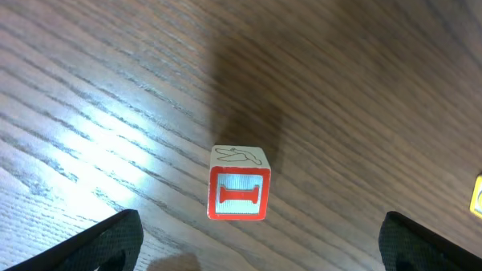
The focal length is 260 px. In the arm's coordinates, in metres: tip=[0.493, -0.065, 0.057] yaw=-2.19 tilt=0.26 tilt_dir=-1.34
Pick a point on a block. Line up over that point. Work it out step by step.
Block: pixel (239, 183)
Going straight down, the gripper lands at: (244, 182)
Gap right in the image ≈ -0.003 m
Gap up in the image ≈ 0.000 m
Image right, in the arm's axes = (cos(yaw), sin(yaw)) = (cos(-2.19), sin(-2.19)) = (-0.580, -0.814)
Image up, in the arm's axes = (-sin(yaw), cos(yaw)) = (0.814, -0.580)
Move = gap right × image right + gap up × image up = -0.003 × (-0.580, -0.814) + 0.000 × (0.814, -0.580) = (0.002, 0.002) m
New position = tip + move = (0.493, -0.065) + (0.002, 0.002) = (0.495, -0.063) m
Distance to move = √(0.002² + 0.002²) = 0.003 m
Lined up before the move (within 0.02 m)? 0.003 < 0.02, so yes
